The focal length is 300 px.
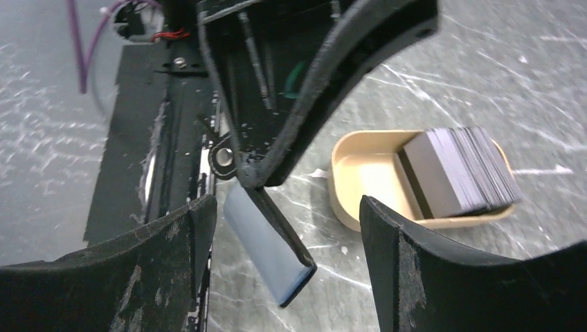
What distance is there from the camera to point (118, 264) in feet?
0.228

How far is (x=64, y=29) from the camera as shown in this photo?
397 mm

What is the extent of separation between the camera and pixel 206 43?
0.136m

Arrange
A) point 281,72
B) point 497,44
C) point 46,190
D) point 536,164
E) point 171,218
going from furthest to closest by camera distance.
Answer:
point 497,44
point 536,164
point 46,190
point 281,72
point 171,218

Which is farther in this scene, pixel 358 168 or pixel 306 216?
pixel 358 168

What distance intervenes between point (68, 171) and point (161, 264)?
1.002 ft

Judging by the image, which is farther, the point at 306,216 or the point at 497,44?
the point at 497,44

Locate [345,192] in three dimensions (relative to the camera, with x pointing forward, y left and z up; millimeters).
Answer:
(333, -51, -31)

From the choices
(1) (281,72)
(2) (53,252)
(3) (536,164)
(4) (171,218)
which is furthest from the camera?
(3) (536,164)

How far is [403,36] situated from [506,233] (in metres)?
0.294

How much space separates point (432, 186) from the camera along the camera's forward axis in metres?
0.305

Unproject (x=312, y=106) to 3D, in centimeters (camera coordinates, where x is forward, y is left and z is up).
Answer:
(13.8, -0.6, 2.7)

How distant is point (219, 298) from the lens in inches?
11.08

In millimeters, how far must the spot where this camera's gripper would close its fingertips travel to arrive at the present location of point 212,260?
182

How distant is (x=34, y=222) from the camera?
293mm

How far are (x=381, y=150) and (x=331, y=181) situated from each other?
0.278 ft

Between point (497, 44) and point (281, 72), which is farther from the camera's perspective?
point (497, 44)

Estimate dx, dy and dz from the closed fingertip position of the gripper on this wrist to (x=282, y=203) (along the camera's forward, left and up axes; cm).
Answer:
(17.4, 1.2, -2.3)

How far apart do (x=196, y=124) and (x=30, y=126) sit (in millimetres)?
183

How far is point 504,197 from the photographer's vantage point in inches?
11.14

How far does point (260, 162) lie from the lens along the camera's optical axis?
143 millimetres

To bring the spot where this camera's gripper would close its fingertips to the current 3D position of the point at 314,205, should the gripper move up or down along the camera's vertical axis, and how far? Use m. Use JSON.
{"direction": "down", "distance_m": 0.025}

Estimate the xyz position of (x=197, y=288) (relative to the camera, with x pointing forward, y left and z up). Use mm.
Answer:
(122, 41, -51)

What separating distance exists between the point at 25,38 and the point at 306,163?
40.1 centimetres

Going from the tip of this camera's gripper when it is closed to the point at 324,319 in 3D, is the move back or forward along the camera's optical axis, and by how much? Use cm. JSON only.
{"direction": "forward", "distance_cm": 13.1}

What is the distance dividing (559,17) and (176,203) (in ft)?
2.124

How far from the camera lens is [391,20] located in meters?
0.128
